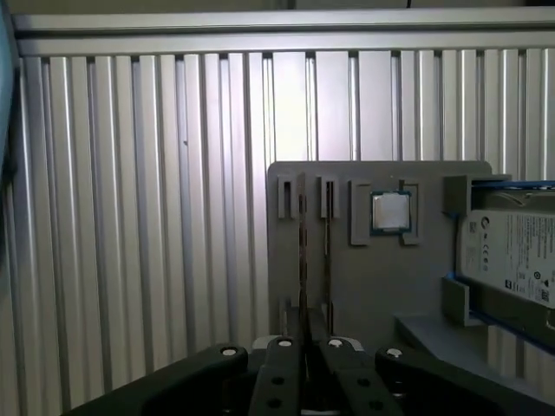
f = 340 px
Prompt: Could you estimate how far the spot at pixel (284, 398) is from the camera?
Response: approx. 8.0 cm

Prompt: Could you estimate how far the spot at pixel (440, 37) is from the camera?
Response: approx. 31.0 cm

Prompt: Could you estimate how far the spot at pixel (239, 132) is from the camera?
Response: approx. 31.0 cm

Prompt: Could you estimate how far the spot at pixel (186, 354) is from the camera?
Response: approx. 31.8 cm

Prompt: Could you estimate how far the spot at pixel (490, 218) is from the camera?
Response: approx. 26.1 cm

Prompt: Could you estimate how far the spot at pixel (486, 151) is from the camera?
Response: approx. 31.7 cm

